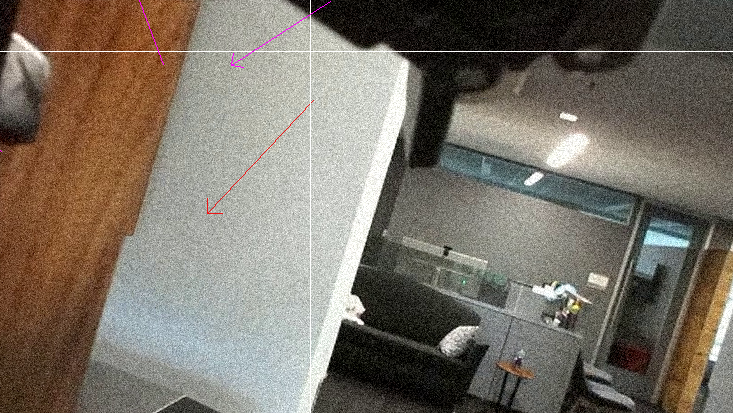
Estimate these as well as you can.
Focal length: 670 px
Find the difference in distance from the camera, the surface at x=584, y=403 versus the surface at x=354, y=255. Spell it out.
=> Four hundred seventy-five centimetres.
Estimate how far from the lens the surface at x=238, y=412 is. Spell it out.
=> Ninety-four centimetres.
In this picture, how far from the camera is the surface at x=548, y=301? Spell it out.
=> Six hundred forty-seven centimetres.
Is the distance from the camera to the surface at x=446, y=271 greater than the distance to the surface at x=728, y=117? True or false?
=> True.
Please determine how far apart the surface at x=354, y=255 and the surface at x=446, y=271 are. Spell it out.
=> Five hundred fifty centimetres.
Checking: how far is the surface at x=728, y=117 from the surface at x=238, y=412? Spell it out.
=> Four hundred four centimetres.
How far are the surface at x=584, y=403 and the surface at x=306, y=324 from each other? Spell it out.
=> Five hundred forty-two centimetres.
